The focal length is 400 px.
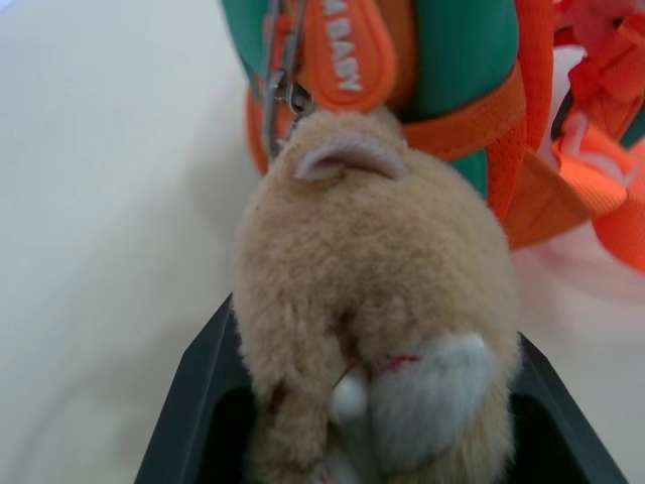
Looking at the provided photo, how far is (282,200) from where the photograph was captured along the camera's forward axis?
6.4 centimetres

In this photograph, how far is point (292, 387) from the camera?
0.192 feet

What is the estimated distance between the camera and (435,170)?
0.07 meters

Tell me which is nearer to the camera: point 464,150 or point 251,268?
point 251,268

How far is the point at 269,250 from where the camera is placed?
2.46 inches

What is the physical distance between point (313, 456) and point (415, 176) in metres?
0.05

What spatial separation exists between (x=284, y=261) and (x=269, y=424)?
0.03 m

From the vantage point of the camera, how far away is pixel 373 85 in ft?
0.26

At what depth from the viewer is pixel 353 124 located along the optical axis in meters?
0.07

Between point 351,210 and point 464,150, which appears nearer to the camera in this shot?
point 351,210

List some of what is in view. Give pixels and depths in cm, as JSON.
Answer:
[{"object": "tan plush toy charm", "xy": [375, 332], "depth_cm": 5.9}]

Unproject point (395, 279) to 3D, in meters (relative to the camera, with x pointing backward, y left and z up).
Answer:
(-0.058, -0.011, -0.005)

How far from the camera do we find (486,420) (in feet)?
0.19

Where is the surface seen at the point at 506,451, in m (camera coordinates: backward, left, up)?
(-0.061, -0.028, -0.032)

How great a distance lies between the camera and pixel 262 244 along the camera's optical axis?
6.4 cm

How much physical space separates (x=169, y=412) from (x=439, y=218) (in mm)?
50

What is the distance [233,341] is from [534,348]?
0.06 meters
